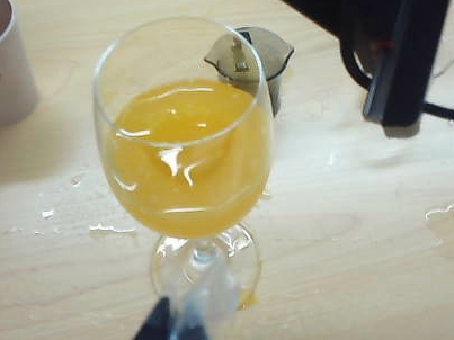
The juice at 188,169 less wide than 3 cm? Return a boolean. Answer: false
